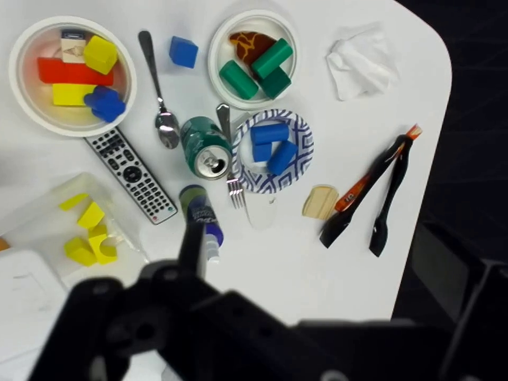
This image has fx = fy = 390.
- Should the robot plan a narrower path for the crumpled napkin at pixel (362, 62) than for the blue block at pixel (183, 52)?
(A) no
(B) yes
- A
- Sliding the white bowl at pixel (15, 76) straight sideways out of the frame, which way is the shorter trip, left or right?
(A) left
(B) right
- A
